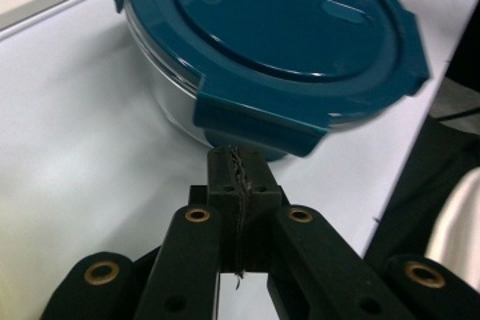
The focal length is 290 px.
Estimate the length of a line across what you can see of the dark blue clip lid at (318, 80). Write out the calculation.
Physical span ≈ 11.7 cm
Edges: (167, 80), (426, 80)
Apparent span = 426 - 167 = 259 px
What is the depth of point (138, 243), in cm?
13.9
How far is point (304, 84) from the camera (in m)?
0.116
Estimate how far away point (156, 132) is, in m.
0.171
